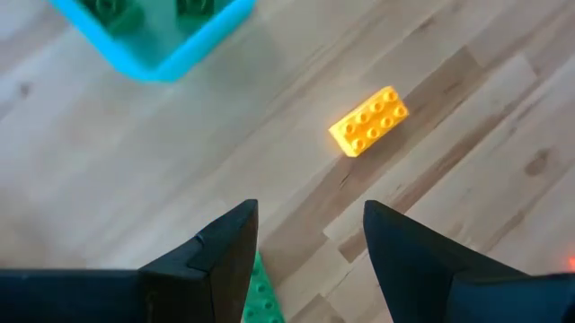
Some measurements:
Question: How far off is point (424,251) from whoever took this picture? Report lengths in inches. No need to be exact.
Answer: 3 inches from the camera.

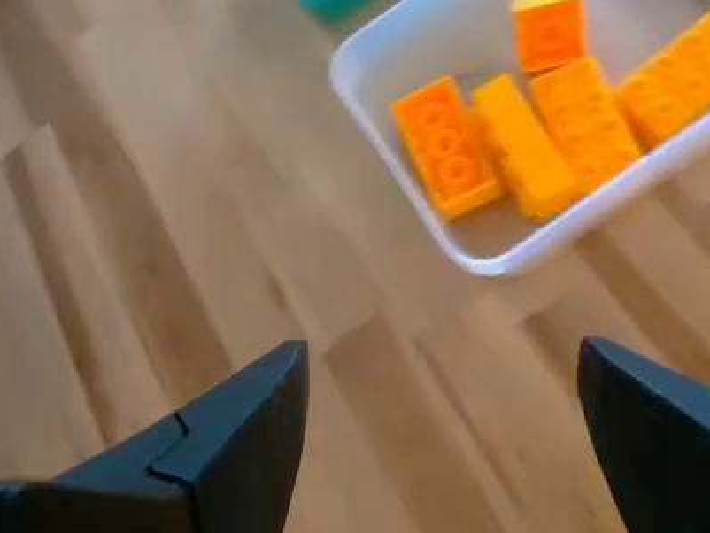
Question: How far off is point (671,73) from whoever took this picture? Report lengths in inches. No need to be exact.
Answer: 10 inches from the camera.

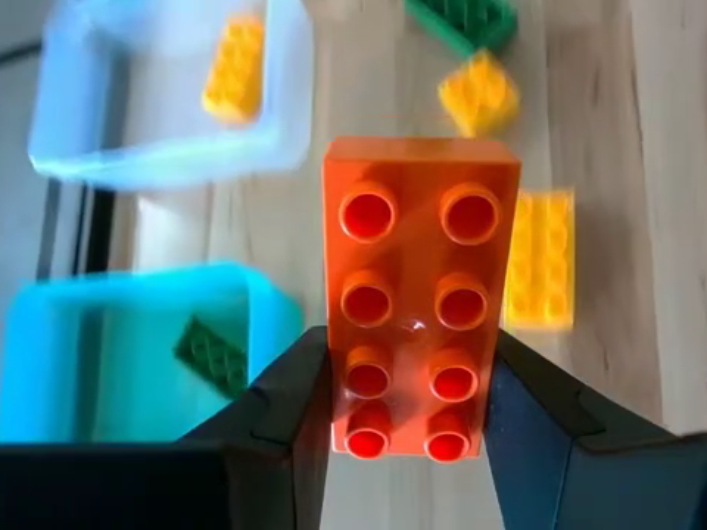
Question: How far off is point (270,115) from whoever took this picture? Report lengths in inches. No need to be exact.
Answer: 10 inches from the camera.

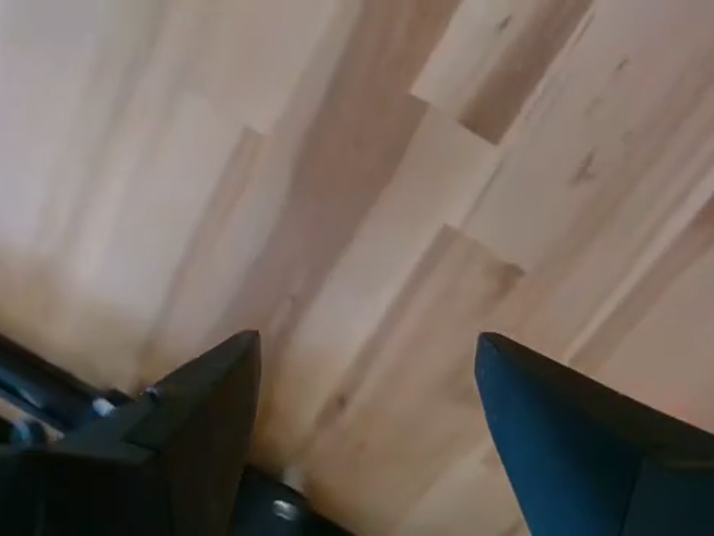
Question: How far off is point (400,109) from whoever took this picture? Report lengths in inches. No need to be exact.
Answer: 8 inches from the camera.

